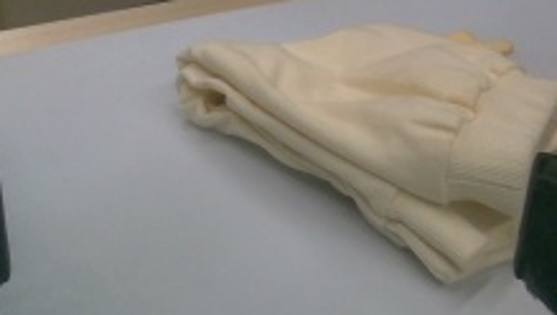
Operator: depth of the point at [281, 273]
Round it. Spell it out.
Robot: twenty-four centimetres
Operator: For this image, determine the depth of the point at [189, 219]. Round it. Spell it out.
Robot: twenty-six centimetres
Operator: What's the range from the camera to the point at [164, 36]? Round it. Spell it out.
Robot: forty-three centimetres
Operator: What's the range from the camera to the point at [466, 11]? Round it. Spell it out.
Robot: fifty-five centimetres
